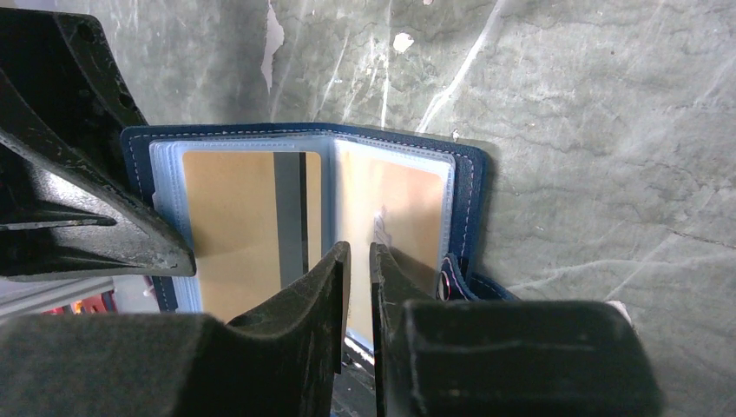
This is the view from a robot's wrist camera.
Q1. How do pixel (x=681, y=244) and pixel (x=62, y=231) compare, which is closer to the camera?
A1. Should be pixel (x=681, y=244).

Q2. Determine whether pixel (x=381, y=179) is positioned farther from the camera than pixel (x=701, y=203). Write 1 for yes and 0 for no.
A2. 1

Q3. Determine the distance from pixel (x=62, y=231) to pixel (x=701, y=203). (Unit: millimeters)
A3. It comes to 216 mm.

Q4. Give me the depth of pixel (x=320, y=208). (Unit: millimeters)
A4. Its depth is about 158 mm.

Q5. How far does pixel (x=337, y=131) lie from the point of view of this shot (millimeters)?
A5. Close to 155 mm.

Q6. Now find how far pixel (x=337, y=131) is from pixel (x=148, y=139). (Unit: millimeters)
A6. That's roughly 74 mm.

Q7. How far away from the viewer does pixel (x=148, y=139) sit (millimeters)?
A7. Close to 147 mm.

